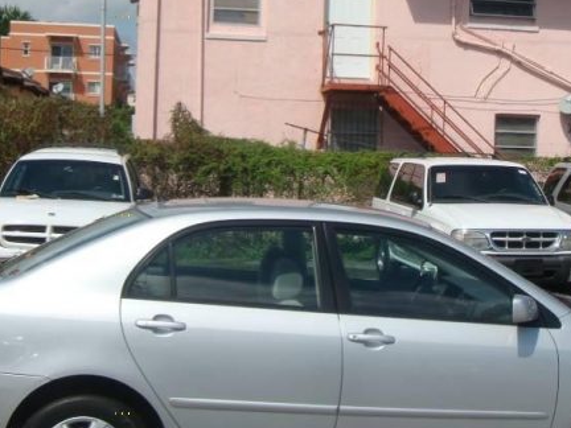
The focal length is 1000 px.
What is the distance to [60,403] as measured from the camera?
16.3 feet

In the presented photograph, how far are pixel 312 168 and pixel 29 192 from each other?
19.6 ft

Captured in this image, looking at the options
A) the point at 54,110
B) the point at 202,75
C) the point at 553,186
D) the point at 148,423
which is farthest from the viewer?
the point at 202,75

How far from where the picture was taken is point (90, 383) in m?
5.00

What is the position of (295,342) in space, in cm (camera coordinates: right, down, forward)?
(5, 63, 500)

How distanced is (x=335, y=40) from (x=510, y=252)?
12214 millimetres

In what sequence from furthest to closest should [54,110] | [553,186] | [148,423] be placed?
[54,110] > [553,186] > [148,423]

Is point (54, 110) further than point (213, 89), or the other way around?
point (213, 89)

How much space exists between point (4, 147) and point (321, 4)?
8090mm

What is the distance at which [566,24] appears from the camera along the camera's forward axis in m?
23.0

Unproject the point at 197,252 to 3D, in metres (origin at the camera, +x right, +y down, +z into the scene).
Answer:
(-0.44, 0.20, 5.21)

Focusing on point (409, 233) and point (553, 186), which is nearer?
point (409, 233)

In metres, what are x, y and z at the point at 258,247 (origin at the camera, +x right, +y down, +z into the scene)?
(-0.14, 0.17, 5.27)

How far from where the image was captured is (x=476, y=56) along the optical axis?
2276 centimetres

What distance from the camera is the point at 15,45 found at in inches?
3154

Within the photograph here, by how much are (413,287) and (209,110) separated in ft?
57.3

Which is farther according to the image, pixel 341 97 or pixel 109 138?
pixel 341 97

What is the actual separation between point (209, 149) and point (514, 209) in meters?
6.73

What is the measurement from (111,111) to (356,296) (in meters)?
17.3

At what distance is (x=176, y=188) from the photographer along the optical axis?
57.3 feet

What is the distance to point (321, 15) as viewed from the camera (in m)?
22.3

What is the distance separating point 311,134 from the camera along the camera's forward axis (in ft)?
74.2

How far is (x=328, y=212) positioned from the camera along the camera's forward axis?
5419 millimetres
